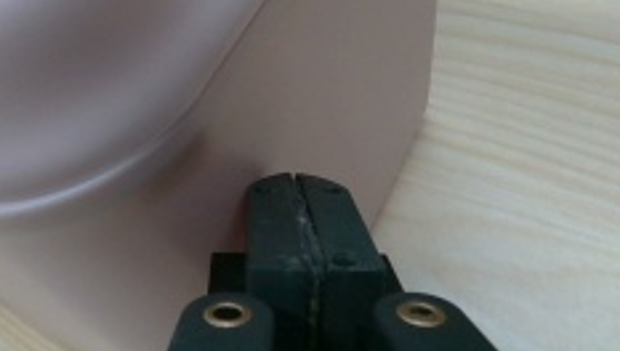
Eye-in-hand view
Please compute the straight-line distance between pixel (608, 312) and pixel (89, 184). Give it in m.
I'd say 0.164 meters.
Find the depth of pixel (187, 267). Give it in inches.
3.7 inches, roughly.
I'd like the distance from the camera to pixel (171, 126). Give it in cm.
Roughly 7.0 centimeters.
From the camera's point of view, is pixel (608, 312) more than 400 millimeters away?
no
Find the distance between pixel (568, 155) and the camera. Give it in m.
It's roughly 0.215 meters from the lens.
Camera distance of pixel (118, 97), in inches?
The depth is 2.6 inches.
